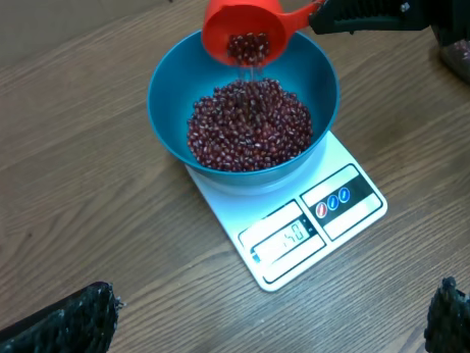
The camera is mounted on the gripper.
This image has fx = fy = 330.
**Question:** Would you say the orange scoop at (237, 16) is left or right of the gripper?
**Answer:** left

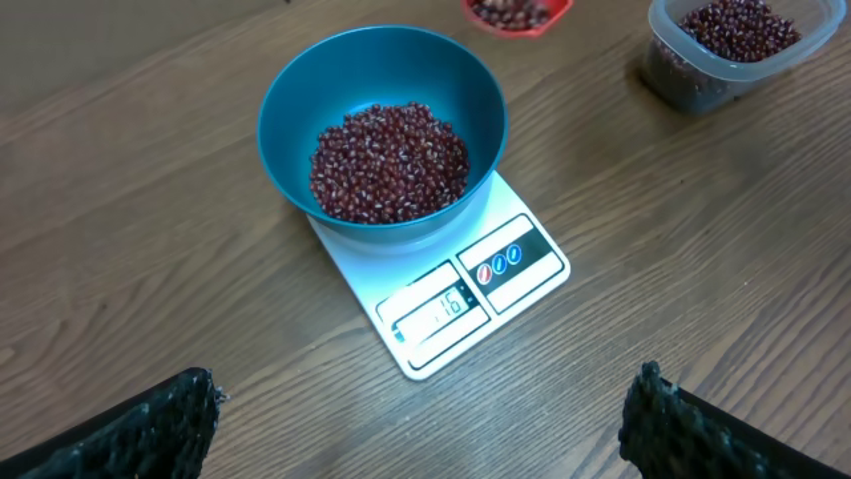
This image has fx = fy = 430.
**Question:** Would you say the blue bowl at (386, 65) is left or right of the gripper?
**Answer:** left

